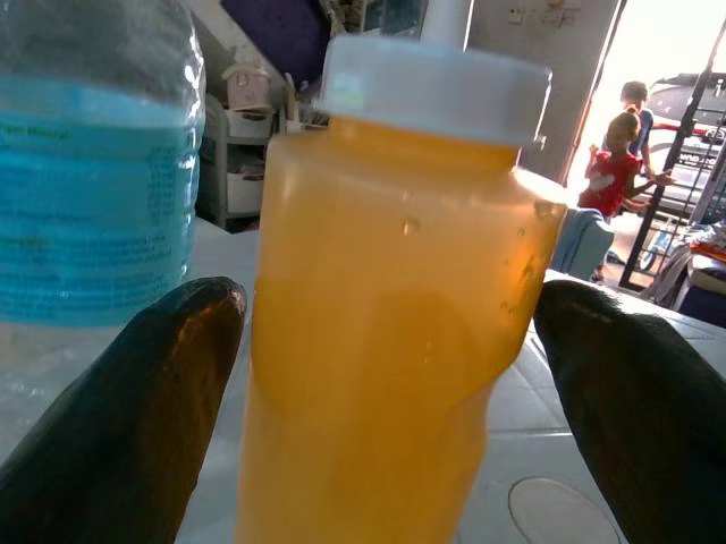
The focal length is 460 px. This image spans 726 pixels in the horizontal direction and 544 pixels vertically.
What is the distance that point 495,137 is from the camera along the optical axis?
65mm

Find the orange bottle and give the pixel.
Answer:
(386,316)

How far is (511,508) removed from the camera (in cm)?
20.6

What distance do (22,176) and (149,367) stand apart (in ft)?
0.23

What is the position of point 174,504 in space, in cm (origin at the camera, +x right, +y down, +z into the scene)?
(-2.7, 3.4, 6.6)

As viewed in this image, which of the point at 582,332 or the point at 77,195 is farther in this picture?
the point at 77,195

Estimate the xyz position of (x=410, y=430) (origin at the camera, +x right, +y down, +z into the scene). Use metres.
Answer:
(0.008, 0.028, 0.079)

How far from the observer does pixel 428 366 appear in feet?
0.24

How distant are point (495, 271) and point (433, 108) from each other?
2.5 cm

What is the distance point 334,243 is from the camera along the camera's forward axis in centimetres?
6.8

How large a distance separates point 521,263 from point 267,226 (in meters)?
0.04

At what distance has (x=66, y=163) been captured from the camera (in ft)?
0.34

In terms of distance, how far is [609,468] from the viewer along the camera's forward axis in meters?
0.07

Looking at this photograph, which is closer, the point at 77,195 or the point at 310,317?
the point at 310,317

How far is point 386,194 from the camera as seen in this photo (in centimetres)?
6.3

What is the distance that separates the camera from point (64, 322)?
0.375ft

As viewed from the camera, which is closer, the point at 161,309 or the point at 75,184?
the point at 161,309
